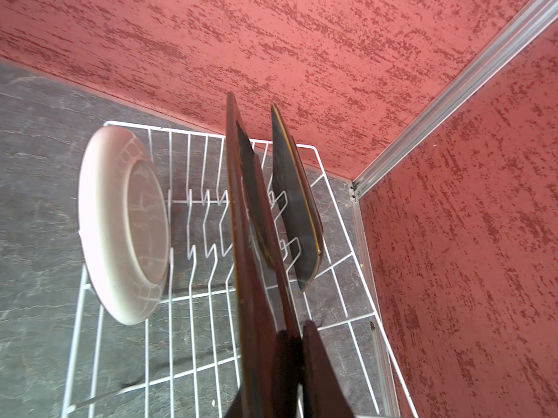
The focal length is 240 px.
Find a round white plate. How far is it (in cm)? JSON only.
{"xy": [124, 230], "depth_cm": 20.3}
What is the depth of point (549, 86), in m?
0.339
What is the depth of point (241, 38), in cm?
39.5
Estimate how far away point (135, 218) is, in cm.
22.6
